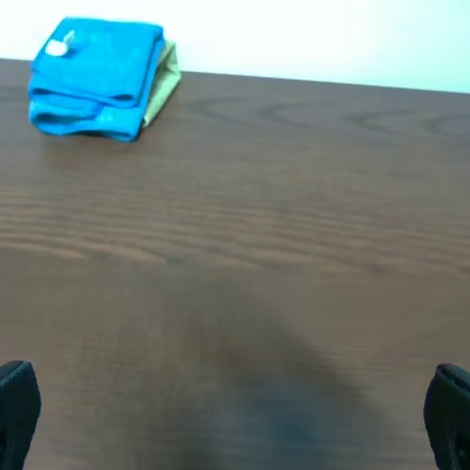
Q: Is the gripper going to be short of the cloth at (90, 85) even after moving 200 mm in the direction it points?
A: Yes
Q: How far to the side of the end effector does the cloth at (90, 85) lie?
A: Left 141 mm
